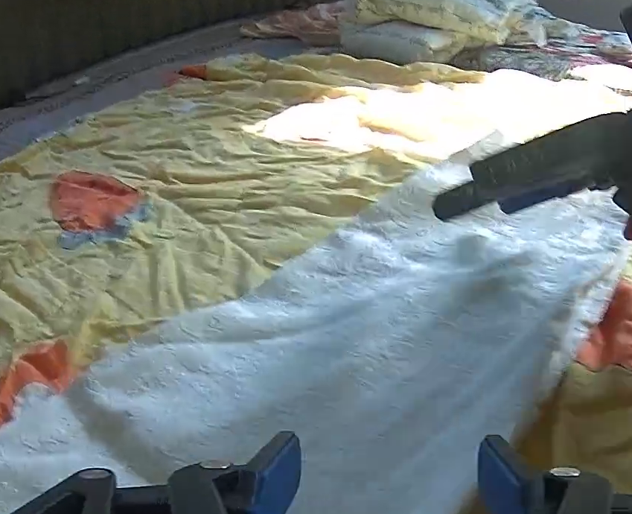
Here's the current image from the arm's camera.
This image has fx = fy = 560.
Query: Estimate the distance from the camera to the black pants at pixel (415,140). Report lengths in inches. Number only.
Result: black pants not visible
